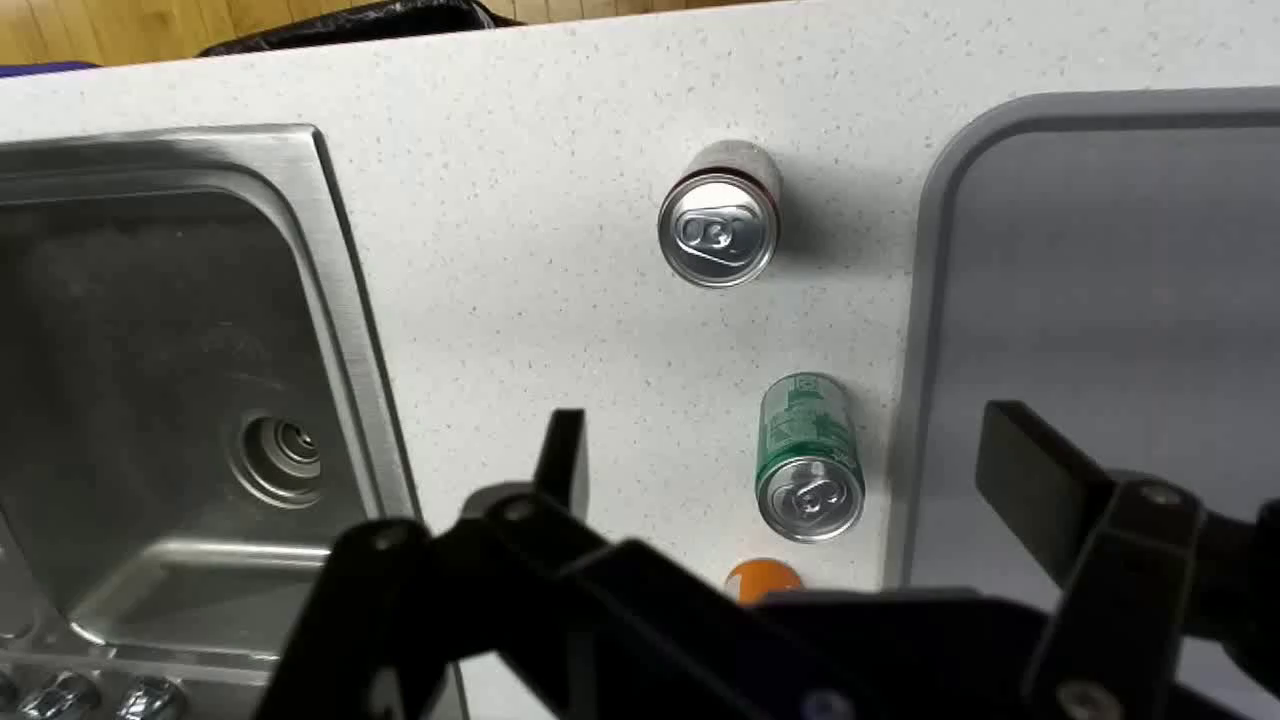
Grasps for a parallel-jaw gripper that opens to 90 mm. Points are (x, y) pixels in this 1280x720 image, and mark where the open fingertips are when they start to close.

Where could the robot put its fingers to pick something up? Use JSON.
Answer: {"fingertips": [[738, 468], [881, 465]]}

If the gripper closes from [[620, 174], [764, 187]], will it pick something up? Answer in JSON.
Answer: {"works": false, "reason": "finger_hits_object"}

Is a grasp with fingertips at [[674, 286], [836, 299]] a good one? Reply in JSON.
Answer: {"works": false, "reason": "slips"}

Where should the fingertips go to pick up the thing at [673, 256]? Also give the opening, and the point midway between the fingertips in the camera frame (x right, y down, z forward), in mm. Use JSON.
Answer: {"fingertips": [[649, 190], [797, 240]], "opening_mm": 77, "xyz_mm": [37, -67, 357]}

